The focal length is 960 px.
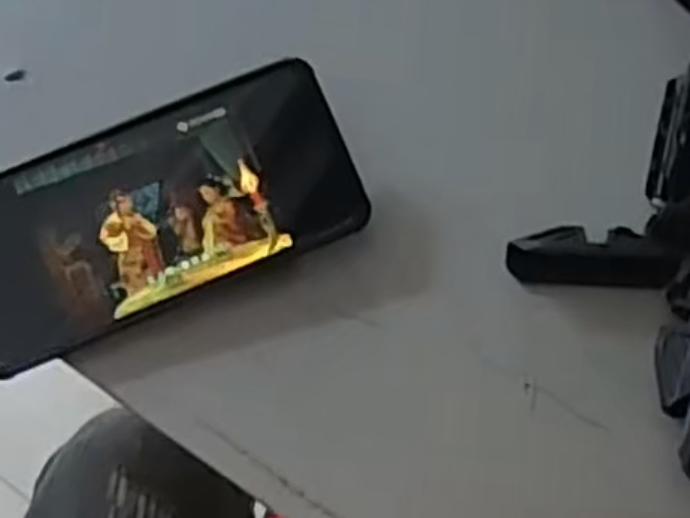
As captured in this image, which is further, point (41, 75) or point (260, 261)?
point (41, 75)

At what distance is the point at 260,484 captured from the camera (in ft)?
1.264

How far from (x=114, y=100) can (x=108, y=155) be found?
6.6 centimetres

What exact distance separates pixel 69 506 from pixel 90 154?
186 mm

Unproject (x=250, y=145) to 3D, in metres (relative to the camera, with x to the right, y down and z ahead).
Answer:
(-0.040, -0.048, 0.410)

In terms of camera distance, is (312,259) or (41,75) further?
(41,75)

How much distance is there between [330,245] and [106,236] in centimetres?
9.2

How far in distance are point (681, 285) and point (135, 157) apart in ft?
0.777

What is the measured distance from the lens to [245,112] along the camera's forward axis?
0.411 m

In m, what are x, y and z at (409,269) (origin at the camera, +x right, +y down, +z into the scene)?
(0.028, 0.004, 0.415)

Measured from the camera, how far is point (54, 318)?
40.8cm

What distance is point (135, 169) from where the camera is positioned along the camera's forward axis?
0.410m

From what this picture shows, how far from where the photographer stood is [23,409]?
1.044m

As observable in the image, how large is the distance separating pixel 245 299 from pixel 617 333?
0.158 meters

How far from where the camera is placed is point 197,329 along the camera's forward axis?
1.351 feet

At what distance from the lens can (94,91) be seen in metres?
0.468

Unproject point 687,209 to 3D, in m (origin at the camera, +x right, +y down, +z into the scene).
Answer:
(0.152, -0.022, 0.414)

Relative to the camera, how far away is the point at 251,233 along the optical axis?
40.9cm

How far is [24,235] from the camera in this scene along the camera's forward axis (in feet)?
1.348

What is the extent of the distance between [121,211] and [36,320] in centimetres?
5.6
